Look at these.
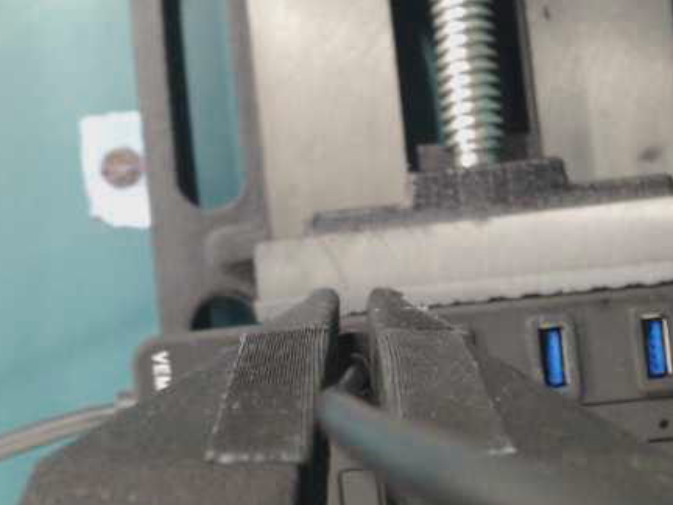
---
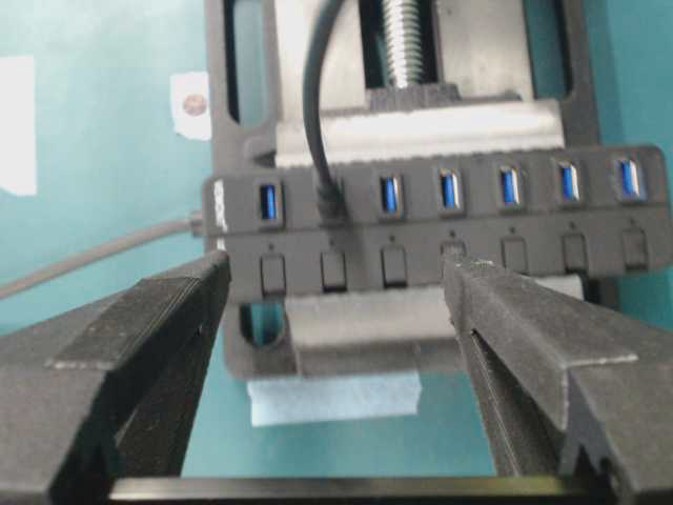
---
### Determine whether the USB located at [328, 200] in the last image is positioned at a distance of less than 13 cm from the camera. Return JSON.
{"answer": false}

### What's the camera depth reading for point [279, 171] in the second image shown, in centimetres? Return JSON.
{"answer_cm": 23.6}

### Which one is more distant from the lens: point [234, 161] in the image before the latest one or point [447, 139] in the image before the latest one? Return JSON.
{"answer": "point [234, 161] in the image before the latest one"}

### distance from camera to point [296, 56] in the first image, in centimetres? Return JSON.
{"answer_cm": 23.5}

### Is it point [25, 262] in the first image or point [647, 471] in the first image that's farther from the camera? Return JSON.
{"answer": "point [25, 262] in the first image"}

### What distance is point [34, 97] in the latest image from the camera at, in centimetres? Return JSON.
{"answer_cm": 29.7}

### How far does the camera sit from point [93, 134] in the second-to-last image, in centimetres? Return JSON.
{"answer_cm": 26.5}

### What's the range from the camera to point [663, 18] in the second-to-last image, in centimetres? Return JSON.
{"answer_cm": 23.3}

